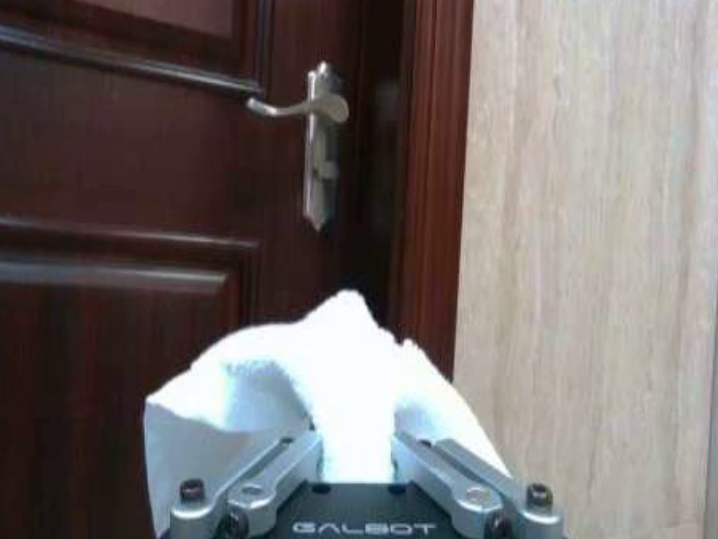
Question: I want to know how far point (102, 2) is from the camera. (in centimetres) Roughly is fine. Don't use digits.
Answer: fifty centimetres

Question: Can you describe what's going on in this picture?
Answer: A robotic gripper marked GALBOT is holding a white cloth in front of a dark reddish-brown paneled door. The door has a silver lever handle, and a light beige wall stands to the right of its frame.

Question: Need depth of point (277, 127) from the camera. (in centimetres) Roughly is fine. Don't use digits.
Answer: fifty-nine centimetres

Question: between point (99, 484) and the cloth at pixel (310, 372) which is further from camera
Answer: point (99, 484)

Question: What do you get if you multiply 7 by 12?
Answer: Multiplying 7 by 12 gives 84.

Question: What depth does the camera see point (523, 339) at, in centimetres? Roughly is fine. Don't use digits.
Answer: sixty-four centimetres

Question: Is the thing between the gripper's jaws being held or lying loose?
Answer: Held, pinched between the jaws

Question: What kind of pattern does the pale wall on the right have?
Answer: It has faint vertical streaks in beige and light brown tones.

